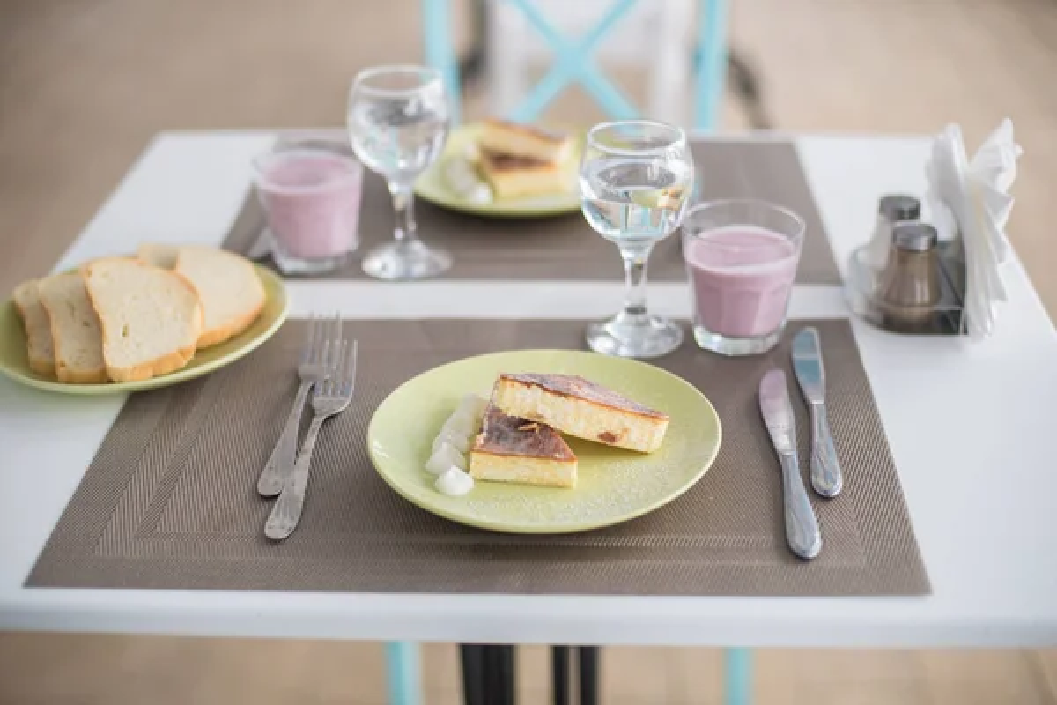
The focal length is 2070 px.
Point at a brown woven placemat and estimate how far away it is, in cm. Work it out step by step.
Position in the image: (400, 547)
Edges: (83, 490), (901, 490)
Apparent size = 901 - 83 = 818 px
Real size ~ 45.3 cm
Depth = focal length * real size / apparent size = 2070 * 45.3 / 818 = 114.6 cm
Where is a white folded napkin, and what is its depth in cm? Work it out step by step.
Position in the image: (975, 214)
Edges: (957, 126), (982, 337)
Apparent size = sqrt((982 - 957)**2 + (337 - 126)**2) = 212 px
Real size ~ 13.6 cm
Depth = focal length * real size / apparent size = 2070 * 13.6 / 212 = 132.8 cm
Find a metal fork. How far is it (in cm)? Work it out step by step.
Position in the image: (323, 411)
Edges: (275, 540), (354, 341)
Apparent size = sqrt((354 - 275)**2 + (540 - 341)**2) = 214 px
Real size ~ 13.0 cm
Depth = focal length * real size / apparent size = 2070 * 13.0 / 214 = 125.7 cm
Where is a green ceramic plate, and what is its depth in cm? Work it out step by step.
Position in the image: (596, 471)
Edges: (367, 443), (716, 450)
Apparent size = sqrt((716 - 367)**2 + (450 - 443)**2) = 349 px
Real size ~ 19.7 cm
Depth = focal length * real size / apparent size = 2070 * 19.7 / 349 = 116.8 cm
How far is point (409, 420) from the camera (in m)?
1.204
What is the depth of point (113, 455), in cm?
121.4
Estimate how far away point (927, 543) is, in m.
1.122
